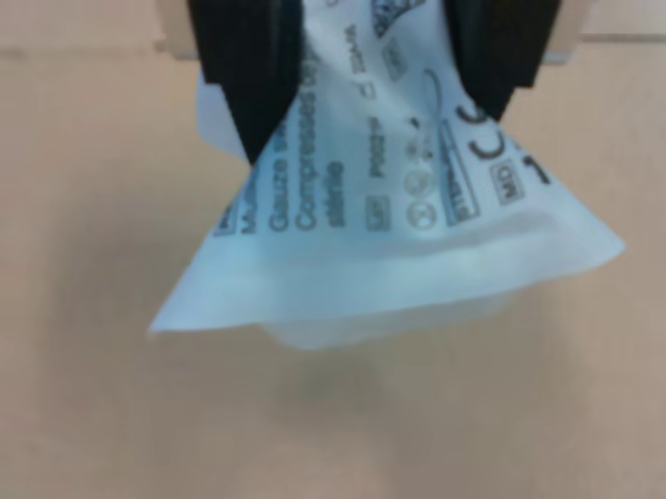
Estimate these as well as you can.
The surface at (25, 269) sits 0.176 meters from the camera.
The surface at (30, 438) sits 0.154 meters from the camera.
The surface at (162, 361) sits 0.167 meters from the camera.
